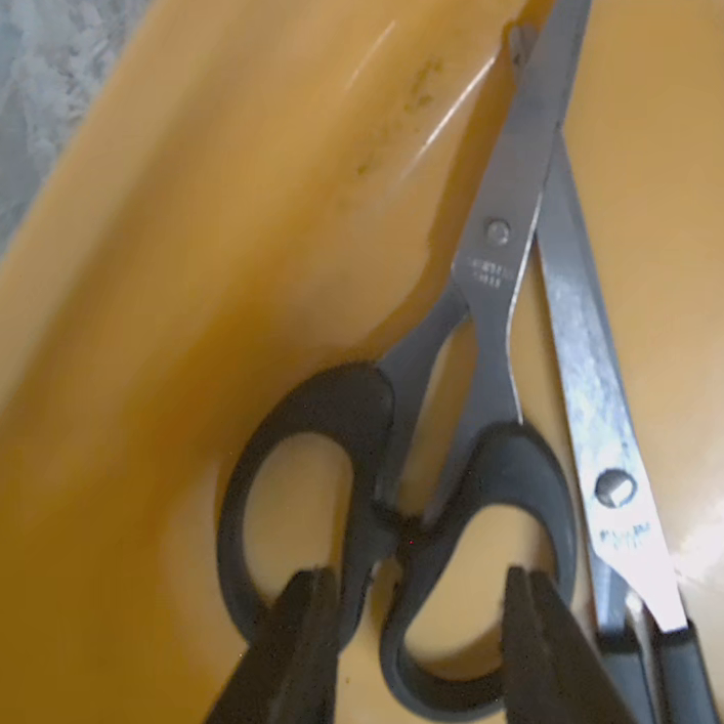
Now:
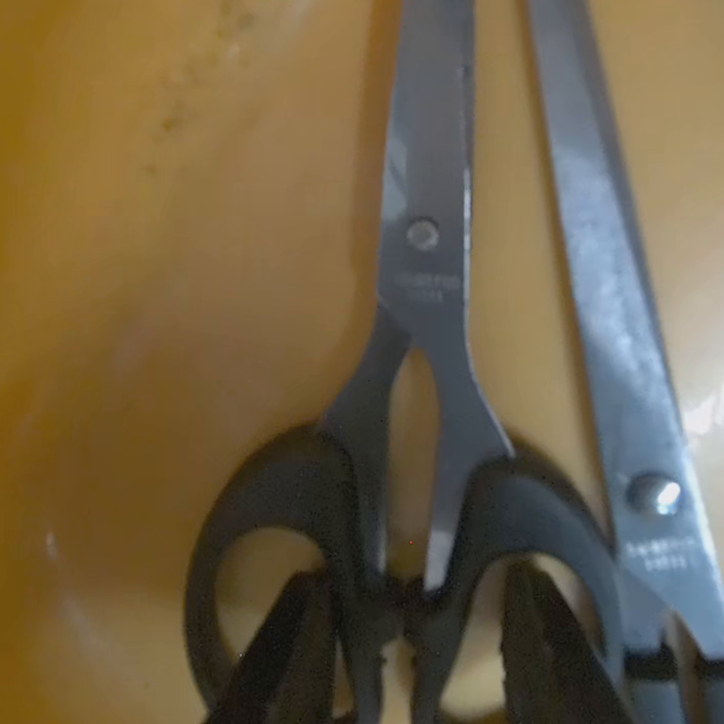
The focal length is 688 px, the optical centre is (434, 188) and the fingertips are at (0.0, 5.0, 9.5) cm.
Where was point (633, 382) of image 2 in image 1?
[596, 394]
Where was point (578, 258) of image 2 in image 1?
[554, 299]
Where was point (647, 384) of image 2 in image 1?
[607, 396]
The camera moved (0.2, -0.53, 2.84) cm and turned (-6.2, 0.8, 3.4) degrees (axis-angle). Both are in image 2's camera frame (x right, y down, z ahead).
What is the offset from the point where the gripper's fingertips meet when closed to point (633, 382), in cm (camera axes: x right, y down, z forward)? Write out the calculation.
Match in image 1: (596, 394)
Lens distortion: small
Without the rotation = (596, 394) rotated by (6.2, -0.8, -3.4) degrees = (591, 305)
Parallax in y = 305 - 382 = -77 px
Pixels from centre = 305 - 188 = 117 px
Depth = (focal length · move down - pixels from centre · move ahead) / parallax = (688 · (-0.53) - 117 · 2.84) / (-77) = (-364.64 - 332.28) / (-77) = -696.92 / (-77) = 9.1 cm
Right of the camera ≈ 2.6 cm
Down from the camera ≈ 2.4 cm
From the fingertips = (right, down, depth) - fingertips = (2.6, 2.4, 9.1) - (0.0, 5.0, 9.5) = (2.6, -2.6, -0.4) cm
Between the fingers? no
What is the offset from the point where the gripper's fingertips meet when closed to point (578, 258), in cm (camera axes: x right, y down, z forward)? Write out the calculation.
Match in image 1: (554, 299)
Lens distortion: small, but non-square pixels can throw off triangulation
Depth by eye ≈ 9.4 cm
Right of the camera = (x - centre x) · depth / focal length = (578 - 434) · 9.4 / 688 = 2.0 cm
Down from the camera = (y - centre y) · depth / focal length = (258 - 188) · 9.4 / 688 = 1.0 cm
From the fingertips = (right, down, depth) - fingertips = (2.0, 1.0, 9.4) - (0.0, 5.0, 9.5) = (2.0, -4.0, -0.1) cm
Between the fingers? no
